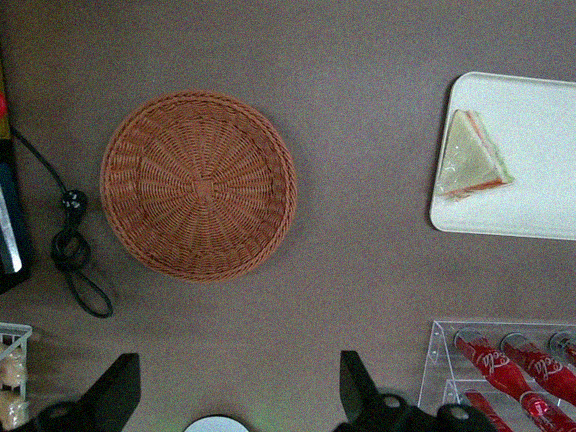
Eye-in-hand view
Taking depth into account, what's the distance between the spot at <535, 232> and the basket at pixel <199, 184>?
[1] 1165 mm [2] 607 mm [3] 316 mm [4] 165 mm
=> [2]
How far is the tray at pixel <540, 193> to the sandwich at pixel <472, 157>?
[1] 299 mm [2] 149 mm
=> [2]
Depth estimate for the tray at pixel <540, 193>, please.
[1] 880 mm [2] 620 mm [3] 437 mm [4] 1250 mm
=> [2]
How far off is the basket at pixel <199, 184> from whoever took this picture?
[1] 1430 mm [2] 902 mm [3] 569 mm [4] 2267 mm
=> [3]
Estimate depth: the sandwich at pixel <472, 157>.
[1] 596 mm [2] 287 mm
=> [1]
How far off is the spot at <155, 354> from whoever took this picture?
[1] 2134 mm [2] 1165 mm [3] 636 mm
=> [3]
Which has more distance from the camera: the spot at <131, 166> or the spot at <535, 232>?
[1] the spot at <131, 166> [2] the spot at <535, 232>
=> [2]
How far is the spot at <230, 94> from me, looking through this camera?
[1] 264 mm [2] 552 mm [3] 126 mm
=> [2]
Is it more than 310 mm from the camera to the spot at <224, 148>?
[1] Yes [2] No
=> [1]
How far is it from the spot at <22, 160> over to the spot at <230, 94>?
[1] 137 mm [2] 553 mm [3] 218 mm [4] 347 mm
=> [4]
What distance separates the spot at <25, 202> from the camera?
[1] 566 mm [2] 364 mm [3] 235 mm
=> [1]
